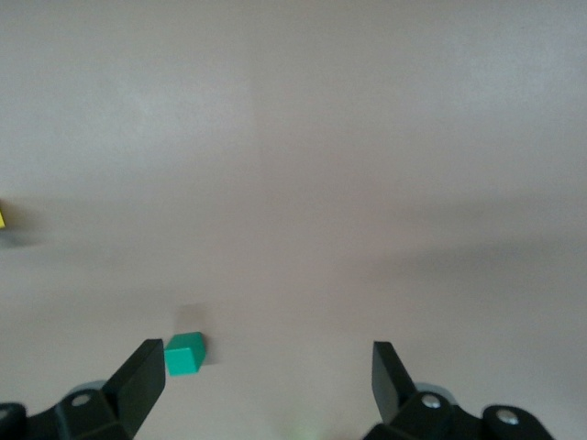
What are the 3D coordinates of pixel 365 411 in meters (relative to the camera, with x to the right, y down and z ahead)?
(0.124, 0.339, 0.630)

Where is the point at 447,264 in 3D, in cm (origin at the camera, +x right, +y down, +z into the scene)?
(24.0, 6.8, 56.2)

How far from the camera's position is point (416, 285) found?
57.2 centimetres

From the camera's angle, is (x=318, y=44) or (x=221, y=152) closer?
(x=318, y=44)

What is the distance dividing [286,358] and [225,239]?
0.770 ft

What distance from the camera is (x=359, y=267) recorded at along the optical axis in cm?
57.0

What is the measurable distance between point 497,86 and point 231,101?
0.38 meters

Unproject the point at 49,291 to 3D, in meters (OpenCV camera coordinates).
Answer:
(-0.425, 0.122, 0.608)

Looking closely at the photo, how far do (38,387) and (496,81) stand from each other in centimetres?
92.9

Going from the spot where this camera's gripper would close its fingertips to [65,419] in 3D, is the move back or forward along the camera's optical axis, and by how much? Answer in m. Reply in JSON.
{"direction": "back", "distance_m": 0.069}

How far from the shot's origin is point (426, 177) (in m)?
0.53

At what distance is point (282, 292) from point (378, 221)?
0.20 meters

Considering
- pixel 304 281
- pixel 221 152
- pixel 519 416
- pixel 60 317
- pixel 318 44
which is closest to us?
pixel 519 416

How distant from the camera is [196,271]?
0.59m

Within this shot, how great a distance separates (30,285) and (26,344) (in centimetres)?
11.7

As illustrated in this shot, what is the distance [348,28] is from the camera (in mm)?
492

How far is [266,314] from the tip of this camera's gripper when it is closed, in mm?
446

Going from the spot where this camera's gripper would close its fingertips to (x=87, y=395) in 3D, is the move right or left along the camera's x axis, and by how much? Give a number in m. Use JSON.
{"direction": "left", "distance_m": 0.050}

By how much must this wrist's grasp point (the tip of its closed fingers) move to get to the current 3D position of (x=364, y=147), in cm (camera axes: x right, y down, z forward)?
(11.3, -17.0, 36.4)

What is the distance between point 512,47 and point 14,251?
83.7 cm

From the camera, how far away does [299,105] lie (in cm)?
51.9

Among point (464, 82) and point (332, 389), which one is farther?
point (332, 389)

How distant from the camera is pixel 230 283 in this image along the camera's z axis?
588mm

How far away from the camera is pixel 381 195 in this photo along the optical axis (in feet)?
1.78

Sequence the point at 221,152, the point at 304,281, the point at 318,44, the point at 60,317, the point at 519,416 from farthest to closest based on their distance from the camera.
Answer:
1. the point at 60,317
2. the point at 304,281
3. the point at 221,152
4. the point at 318,44
5. the point at 519,416

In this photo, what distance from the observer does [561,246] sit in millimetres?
546

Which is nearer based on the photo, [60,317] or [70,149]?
[70,149]
